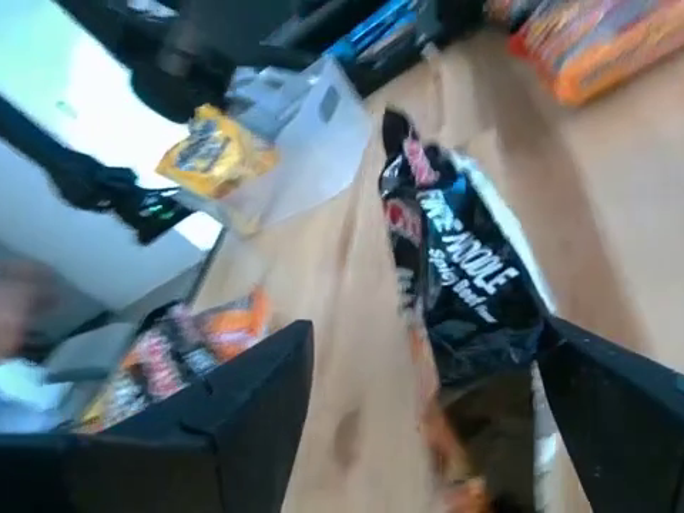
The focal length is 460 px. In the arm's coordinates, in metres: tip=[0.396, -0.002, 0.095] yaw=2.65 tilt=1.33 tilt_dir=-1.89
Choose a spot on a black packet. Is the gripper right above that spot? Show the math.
Black packet: at (492, 322)
Going straight down, the gripper lands at: (581, 504)
Error right in the picture ≈ 0.016 m (measured parallel to the ground, though from here the point appears left of the landing spot)
Error up in the picture ≈ -0.004 m
Picture right, in the arm's axes = (cos(yaw), sin(yaw)) = (cos(2.65), sin(2.65)) = (-0.882, 0.472)
Picture up, in the arm's axes = (-sin(yaw), cos(yaw)) = (-0.472, -0.882)
Move = error right · picture right + error up · picture up = 0.016 · (-0.882, 0.472) + (-0.004) · (-0.472, -0.882) = (-0.012, 0.011) m
New position = tip + move = (0.396, -0.002) + (-0.012, 0.011) = (0.384, 0.009) m
Length of the move = √((-0.012)² + 0.011²) = 0.016 m
Lined up (within 0.02 m)? 0.016 < 0.02, so yes
